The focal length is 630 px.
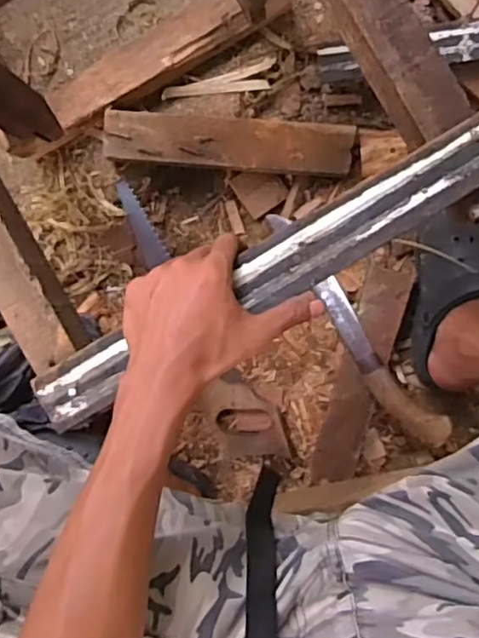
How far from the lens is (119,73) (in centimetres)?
80.8

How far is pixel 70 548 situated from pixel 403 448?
22.01 inches

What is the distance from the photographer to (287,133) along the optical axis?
80.0 centimetres

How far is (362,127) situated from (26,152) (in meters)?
0.45

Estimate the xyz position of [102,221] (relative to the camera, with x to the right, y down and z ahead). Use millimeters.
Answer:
(-189, -135, 860)

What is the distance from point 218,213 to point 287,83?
0.20 meters

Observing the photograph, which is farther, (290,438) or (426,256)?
(290,438)

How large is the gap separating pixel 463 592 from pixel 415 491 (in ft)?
0.26

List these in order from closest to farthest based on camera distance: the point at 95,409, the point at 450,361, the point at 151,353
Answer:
the point at 151,353 < the point at 95,409 < the point at 450,361

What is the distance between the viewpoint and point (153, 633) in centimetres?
47.1

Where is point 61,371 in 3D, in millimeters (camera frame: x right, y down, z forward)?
(-141, 41, 499)

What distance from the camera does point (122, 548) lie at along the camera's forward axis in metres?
0.41

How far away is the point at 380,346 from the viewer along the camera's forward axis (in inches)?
31.55

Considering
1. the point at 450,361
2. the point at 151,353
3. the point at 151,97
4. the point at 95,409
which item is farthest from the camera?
the point at 151,97

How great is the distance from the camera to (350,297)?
2.738 feet

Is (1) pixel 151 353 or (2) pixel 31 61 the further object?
(2) pixel 31 61

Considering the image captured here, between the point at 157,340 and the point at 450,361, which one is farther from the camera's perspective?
the point at 450,361

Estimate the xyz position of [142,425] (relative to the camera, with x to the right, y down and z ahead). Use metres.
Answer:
(-0.066, 0.072, 0.429)

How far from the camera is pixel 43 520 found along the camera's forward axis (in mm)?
484

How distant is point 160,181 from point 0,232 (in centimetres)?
38.3

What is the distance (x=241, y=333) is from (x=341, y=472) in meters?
0.44

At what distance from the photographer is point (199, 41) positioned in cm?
79.8

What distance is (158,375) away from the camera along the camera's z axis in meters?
0.44
